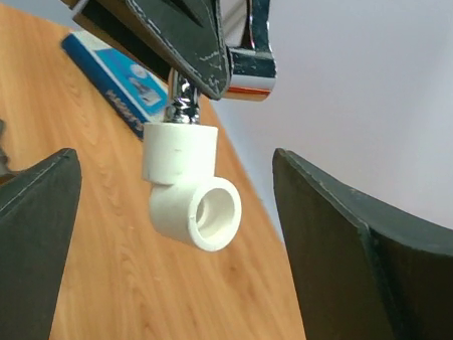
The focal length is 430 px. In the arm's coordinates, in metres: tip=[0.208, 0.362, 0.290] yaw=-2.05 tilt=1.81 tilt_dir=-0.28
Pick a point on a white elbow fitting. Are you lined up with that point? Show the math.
White elbow fitting: at (195, 198)
Where the gripper would land if it went straight down: below the image
Gap right in the image ≈ 0.035 m
Gap up in the image ≈ 0.025 m
Image right, in the arm's axes = (cos(yaw), sin(yaw)) = (cos(-2.05), sin(-2.05)) = (-0.461, -0.887)
Image up, in the arm's axes = (-sin(yaw), cos(yaw)) = (0.887, -0.461)
Move = gap right * image right + gap up * image up = 0.035 * (-0.461, -0.887) + 0.025 * (0.887, -0.461) = (0.006, -0.043) m
Goal = tip + move = (0.208, 0.362) + (0.006, -0.043) = (0.214, 0.319) m
Distance to move = sqrt(0.006^2 + (-0.043)^2) = 0.043 m
Lined up (within 0.02 m)? 0.043 >= 0.02, so no
